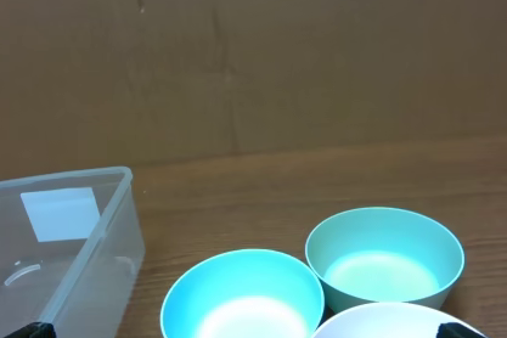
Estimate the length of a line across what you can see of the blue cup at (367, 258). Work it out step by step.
True size ~ 12.1 cm
Edge pixels: (308, 261), (464, 255)
Size in pixels = sqrt((464 - 308)**2 + (261 - 255)**2) = 156 px
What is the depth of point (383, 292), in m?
0.34
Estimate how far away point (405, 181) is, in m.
0.49
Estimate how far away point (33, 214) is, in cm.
43.1
